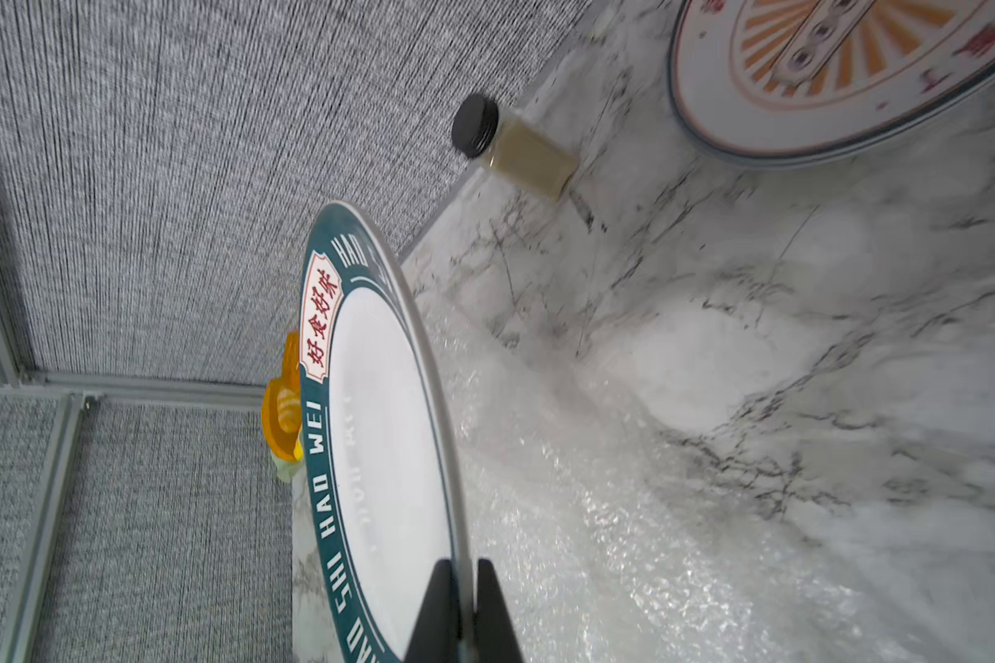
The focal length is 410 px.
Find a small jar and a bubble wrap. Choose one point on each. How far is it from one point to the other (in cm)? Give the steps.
Small jar: at (495, 138), depth ~ 31.5 cm
Bubble wrap: at (690, 620), depth ~ 24.4 cm
Gap across the image ~ 32.3 cm
Depth gap = 31.5 - 24.4 = 7.1 cm
Total distance = sqrt(gap across the image**2 + depth gap**2) = sqrt(32.3**2 + 7.1**2) = 33.1 cm
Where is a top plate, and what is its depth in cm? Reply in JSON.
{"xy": [795, 80], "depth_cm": 23.3}
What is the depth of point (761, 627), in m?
0.22
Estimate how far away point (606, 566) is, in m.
0.29
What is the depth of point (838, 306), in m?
0.21
